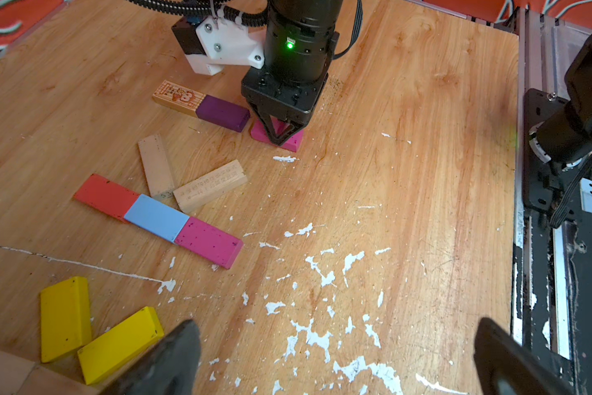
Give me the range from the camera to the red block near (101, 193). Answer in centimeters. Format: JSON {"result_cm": 29.4}
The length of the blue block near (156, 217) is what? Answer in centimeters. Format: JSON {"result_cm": 5.9}
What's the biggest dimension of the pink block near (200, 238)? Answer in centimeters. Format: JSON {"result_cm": 6.4}
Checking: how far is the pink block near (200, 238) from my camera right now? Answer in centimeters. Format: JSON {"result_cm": 28.3}
